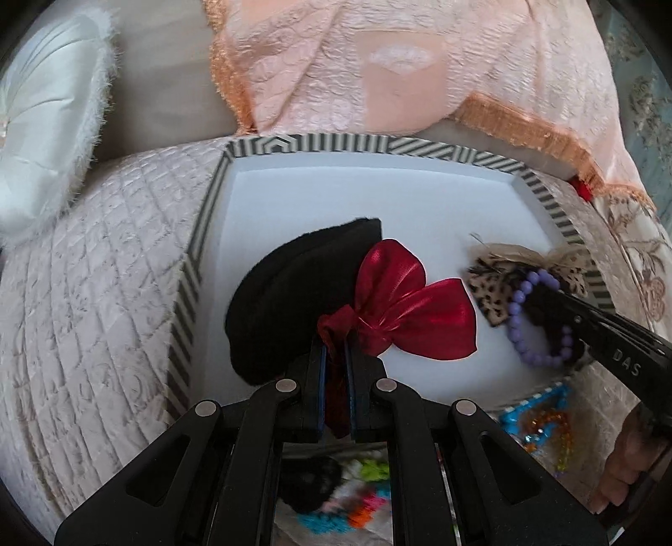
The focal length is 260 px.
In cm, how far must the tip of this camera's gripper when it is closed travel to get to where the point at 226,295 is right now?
7.3

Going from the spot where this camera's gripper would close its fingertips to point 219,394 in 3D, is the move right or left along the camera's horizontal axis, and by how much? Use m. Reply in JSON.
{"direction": "left", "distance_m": 0.060}

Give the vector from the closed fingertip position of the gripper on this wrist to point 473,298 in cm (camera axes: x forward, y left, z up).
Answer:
(2.9, -9.8, 1.8)

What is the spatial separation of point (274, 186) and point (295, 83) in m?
0.15

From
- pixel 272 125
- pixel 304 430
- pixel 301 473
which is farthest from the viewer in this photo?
pixel 272 125

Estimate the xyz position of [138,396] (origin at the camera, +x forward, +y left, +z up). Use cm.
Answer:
(11.1, 11.8, -7.4)

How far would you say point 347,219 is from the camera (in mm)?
191

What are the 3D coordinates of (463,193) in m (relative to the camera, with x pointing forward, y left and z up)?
(0.224, -0.130, 0.081)

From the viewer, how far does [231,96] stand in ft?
0.77

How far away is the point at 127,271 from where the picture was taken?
161 mm

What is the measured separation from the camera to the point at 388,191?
0.698 ft

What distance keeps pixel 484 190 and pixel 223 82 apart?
312 mm

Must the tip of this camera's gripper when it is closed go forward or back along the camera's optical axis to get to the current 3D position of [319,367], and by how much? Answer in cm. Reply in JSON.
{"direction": "back", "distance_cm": 4.2}

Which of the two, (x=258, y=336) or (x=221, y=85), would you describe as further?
(x=221, y=85)

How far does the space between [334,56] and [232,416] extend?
1.083 ft

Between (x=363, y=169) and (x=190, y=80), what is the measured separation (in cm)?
27.7

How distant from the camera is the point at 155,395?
0.11 meters

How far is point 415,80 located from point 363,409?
313 millimetres

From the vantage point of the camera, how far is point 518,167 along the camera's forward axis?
23.0cm

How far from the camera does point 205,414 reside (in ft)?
0.20

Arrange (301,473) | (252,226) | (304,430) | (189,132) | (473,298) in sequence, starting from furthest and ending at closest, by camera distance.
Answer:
(189,132)
(252,226)
(473,298)
(301,473)
(304,430)

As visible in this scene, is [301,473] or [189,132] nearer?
[301,473]

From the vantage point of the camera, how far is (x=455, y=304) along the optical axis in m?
0.13

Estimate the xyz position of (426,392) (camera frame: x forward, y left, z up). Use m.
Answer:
(0.126, -0.051, -0.065)

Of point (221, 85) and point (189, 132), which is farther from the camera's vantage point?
point (189, 132)

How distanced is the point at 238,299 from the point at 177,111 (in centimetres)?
34.4

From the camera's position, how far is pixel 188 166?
240 mm
